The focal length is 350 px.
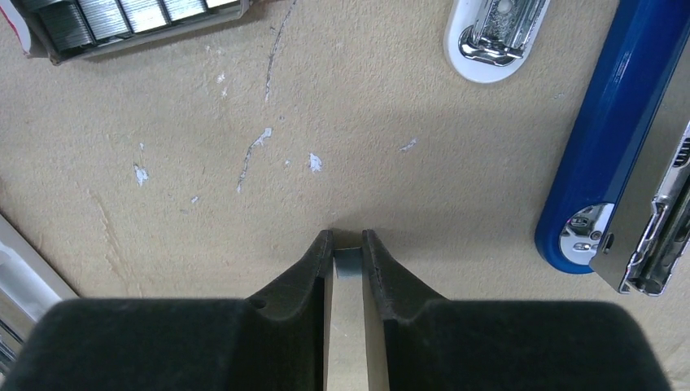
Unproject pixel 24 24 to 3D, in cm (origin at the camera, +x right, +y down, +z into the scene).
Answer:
(-9.4, -5.1, 10.1)

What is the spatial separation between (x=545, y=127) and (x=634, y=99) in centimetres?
2.7

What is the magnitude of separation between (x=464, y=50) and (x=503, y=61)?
0.043ft

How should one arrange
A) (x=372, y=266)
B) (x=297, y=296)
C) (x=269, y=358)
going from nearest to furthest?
(x=269, y=358)
(x=297, y=296)
(x=372, y=266)

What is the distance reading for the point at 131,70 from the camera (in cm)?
12.5

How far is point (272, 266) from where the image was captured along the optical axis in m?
0.160

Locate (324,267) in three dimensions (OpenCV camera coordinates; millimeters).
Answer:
(-8, 19, 102)

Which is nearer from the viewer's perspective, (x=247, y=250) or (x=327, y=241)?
(x=327, y=241)

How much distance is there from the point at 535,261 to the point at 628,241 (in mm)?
43

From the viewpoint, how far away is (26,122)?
134 millimetres

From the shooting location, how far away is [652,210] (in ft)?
0.362

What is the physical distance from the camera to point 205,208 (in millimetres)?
148

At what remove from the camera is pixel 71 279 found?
165 mm

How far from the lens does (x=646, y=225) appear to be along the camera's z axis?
0.112 metres

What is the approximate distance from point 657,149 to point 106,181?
19.9cm

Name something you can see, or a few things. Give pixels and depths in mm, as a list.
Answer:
- blue stapler (618,130): 121 mm

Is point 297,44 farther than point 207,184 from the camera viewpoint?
No

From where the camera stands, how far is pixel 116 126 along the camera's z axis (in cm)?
13.4
